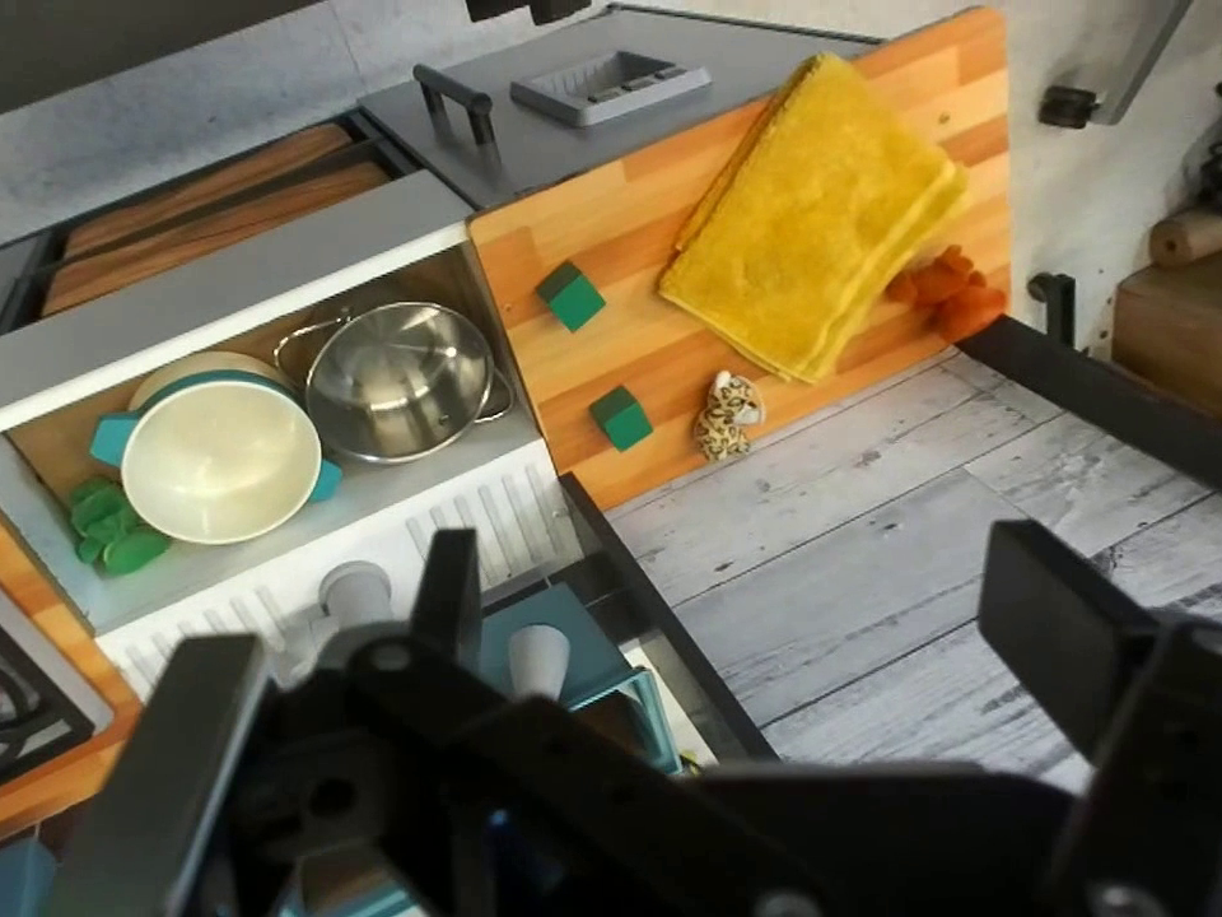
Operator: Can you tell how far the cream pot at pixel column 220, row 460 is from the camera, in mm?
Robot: 658 mm
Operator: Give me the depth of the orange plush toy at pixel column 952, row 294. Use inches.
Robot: 26.7 in
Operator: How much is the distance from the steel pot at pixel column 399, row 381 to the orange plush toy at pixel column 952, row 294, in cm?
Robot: 40.5 cm
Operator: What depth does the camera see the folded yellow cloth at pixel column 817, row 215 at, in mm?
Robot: 619 mm
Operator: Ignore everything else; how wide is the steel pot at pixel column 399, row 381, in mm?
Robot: 128 mm
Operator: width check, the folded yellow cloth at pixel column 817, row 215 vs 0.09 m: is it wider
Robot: Yes
